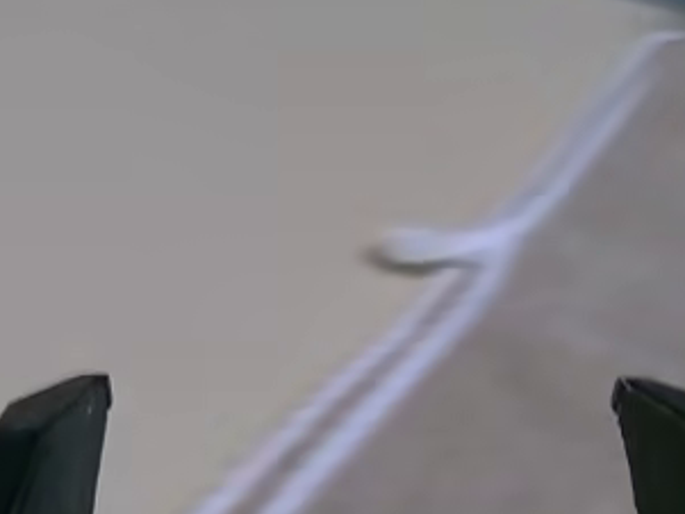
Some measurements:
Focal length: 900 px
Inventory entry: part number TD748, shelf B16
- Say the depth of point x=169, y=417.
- Depth: 26.5 cm.
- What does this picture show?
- It is a blurry close view of a beige-grey surface beside a browner area, with pale double lines running diagonally between them, a small pale piece sticking out from the lines, and dark gripper fingers in the lower corners.
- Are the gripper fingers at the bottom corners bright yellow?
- No, the gripper fingers are dark, close to black.
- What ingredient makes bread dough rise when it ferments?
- Yeast
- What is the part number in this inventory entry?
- TD748
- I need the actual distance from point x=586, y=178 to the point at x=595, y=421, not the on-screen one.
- They're about 13.1 cm apart.
